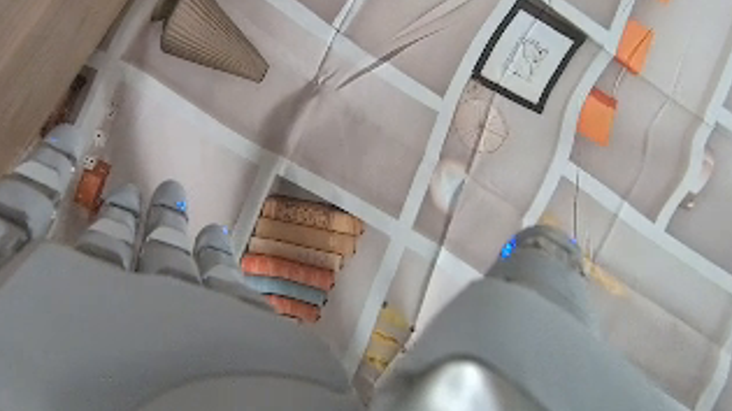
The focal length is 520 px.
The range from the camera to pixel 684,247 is 75 cm.
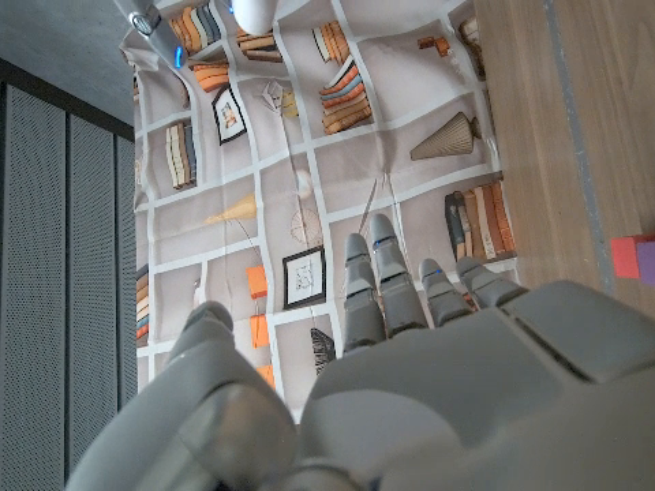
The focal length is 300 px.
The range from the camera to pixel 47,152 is 131 cm.
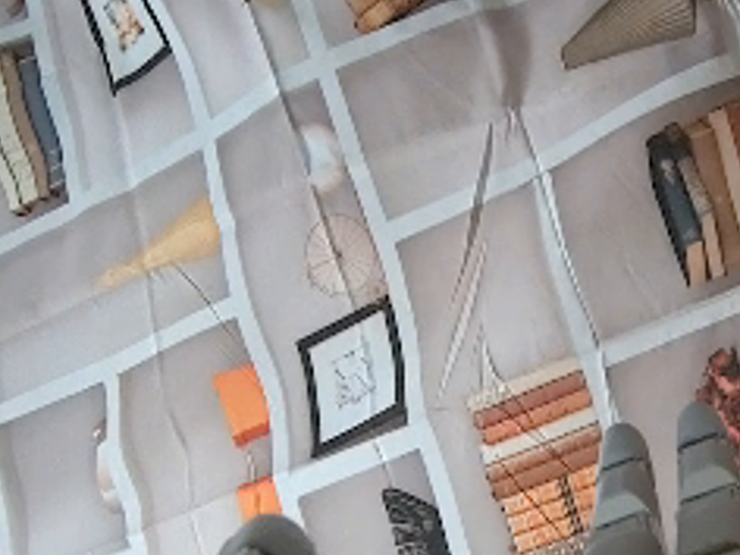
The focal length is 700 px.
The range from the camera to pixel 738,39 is 53 cm.
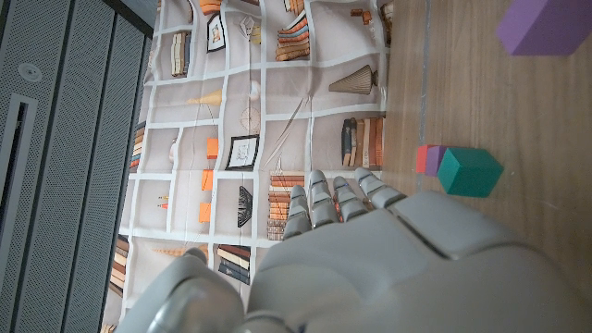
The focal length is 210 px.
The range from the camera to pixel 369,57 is 57 cm.
